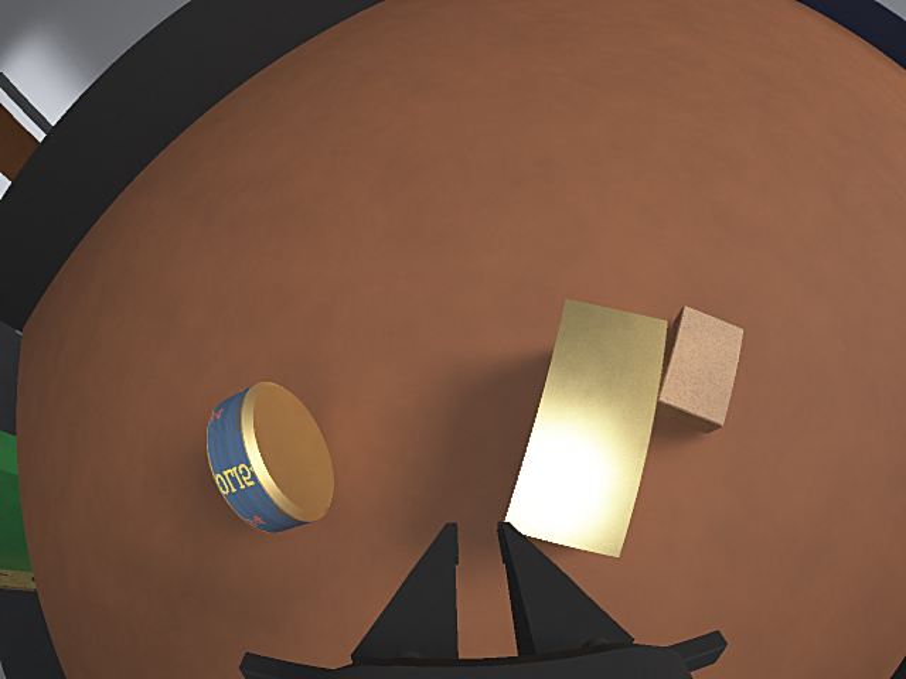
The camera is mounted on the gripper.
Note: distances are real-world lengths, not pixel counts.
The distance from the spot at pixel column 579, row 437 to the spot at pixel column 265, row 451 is 147 millimetres.
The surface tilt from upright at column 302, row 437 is 0 degrees.
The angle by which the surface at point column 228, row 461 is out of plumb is 78 degrees.
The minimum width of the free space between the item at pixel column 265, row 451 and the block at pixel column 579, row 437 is 102 millimetres.
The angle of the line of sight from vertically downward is 26 degrees.
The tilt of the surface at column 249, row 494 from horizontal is 38 degrees.
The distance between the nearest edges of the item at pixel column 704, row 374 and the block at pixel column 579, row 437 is 9 millimetres.
